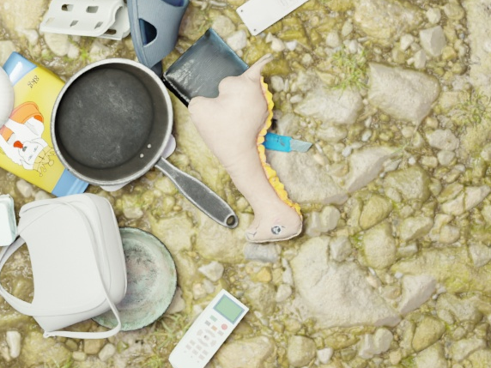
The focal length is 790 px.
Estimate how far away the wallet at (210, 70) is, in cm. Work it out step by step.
Edges: (177, 97), (230, 46)
True size ≈ 11.3 cm
Size in pixels = √((230 − 177)² + (97 − 46)²) = 74 px
Distance = focal length × true size / size in pixels = 790 × 11.3 / 74 = 120.6 cm
